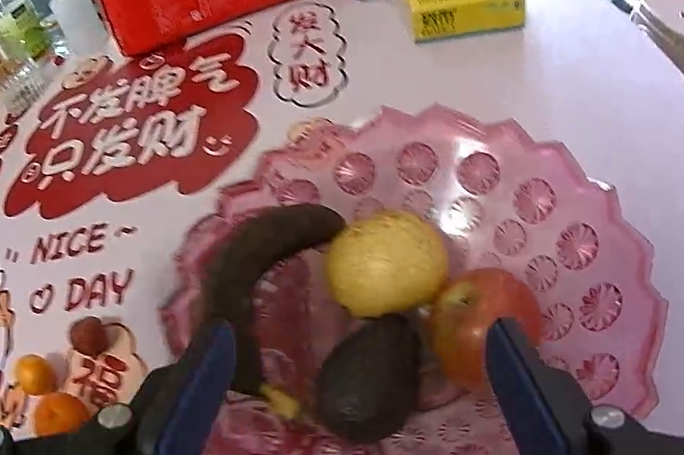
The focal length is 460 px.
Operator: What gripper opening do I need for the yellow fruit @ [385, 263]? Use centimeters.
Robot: 6.8 cm
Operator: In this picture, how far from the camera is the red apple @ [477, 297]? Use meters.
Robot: 0.235 m
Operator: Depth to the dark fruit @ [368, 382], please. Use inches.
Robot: 8.6 in
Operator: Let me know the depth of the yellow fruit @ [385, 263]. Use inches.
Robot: 9.8 in
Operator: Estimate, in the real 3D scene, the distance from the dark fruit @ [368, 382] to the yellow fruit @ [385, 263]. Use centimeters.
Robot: 6.6 cm
